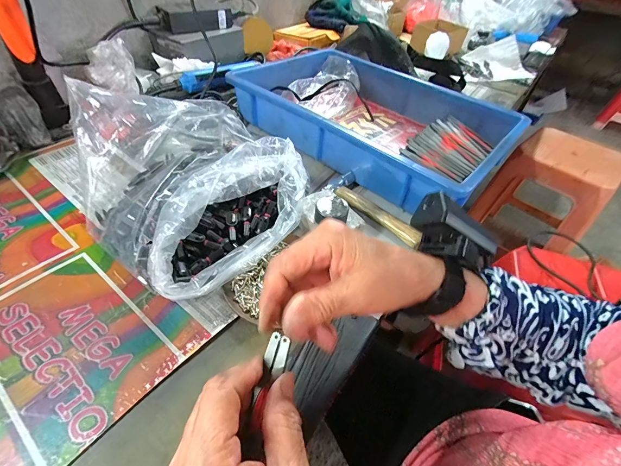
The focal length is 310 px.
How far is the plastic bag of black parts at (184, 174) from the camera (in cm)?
37.6
